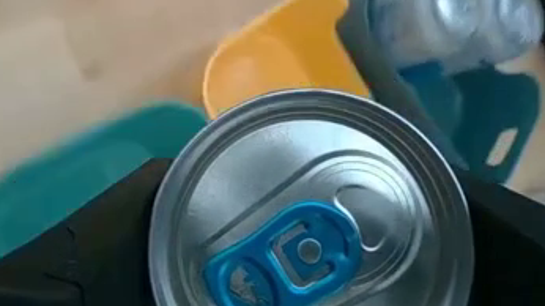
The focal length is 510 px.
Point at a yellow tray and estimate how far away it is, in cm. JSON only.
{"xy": [285, 54], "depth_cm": 43.4}
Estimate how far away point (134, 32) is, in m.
0.371
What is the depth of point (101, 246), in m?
0.067
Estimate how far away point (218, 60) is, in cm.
39.4
